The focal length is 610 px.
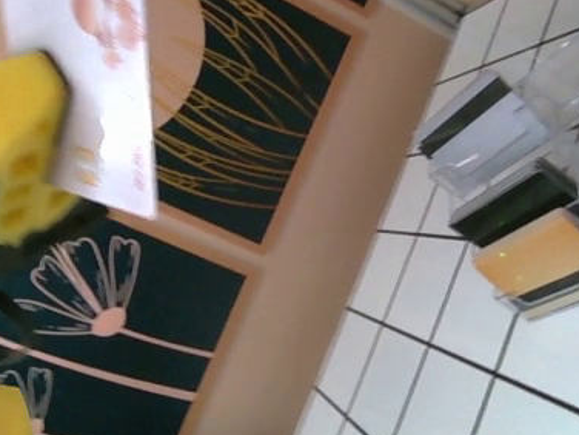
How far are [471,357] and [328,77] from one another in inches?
17.79

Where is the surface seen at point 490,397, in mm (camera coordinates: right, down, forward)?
(144, 128, 437)

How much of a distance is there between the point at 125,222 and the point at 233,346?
0.669ft

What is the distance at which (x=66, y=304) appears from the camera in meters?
0.727

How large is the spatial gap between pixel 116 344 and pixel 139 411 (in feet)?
0.282

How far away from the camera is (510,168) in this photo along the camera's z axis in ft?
1.289

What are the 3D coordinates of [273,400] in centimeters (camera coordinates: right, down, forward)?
(-2.0, 23.2, 78.7)

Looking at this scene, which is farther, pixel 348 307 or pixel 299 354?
pixel 299 354

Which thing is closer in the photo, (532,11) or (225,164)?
(532,11)

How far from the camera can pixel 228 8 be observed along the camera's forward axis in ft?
2.530

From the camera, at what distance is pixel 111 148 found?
0.169 meters

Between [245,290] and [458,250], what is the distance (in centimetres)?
31.3

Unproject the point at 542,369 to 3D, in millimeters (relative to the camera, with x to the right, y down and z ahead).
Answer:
(167, 100, 399)

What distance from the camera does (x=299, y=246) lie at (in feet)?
2.607

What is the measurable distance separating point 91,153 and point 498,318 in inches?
14.64

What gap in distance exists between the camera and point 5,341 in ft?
2.333

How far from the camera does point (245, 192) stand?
2.553ft

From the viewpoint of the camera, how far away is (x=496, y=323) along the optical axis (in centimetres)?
46.2

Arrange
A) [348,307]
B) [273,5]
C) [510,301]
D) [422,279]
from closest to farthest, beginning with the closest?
[510,301], [422,279], [348,307], [273,5]

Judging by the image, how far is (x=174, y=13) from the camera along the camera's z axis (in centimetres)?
75.4

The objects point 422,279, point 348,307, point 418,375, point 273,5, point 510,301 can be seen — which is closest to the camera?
point 510,301

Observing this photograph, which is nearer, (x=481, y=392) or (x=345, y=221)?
(x=481, y=392)

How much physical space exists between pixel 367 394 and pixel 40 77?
1.654 feet
